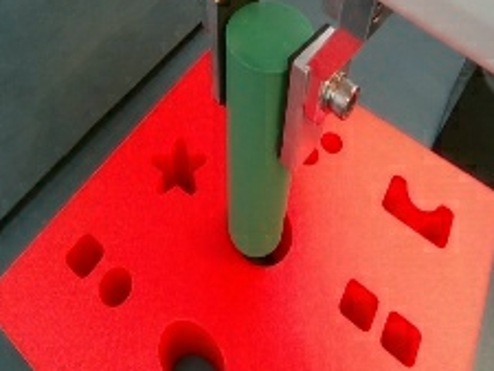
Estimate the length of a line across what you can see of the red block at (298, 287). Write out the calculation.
Actual size ≈ 25.1 cm
Endpoints: (43, 235), (479, 325)
Size in pixels = √((479 − 43)² + (325 − 235)²) = 445 px
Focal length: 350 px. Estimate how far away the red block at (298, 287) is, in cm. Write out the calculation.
Distance = focal length × actual size ÷ size in pixels = 350 × 25.1 ÷ 445 = 19.7 cm
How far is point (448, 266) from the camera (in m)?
0.202
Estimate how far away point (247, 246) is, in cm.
18.7
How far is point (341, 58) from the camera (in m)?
0.106
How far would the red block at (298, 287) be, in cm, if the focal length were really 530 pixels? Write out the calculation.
Distance = focal length × actual size ÷ size in pixels = 530 × 25.1 ÷ 445 = 29.9 cm
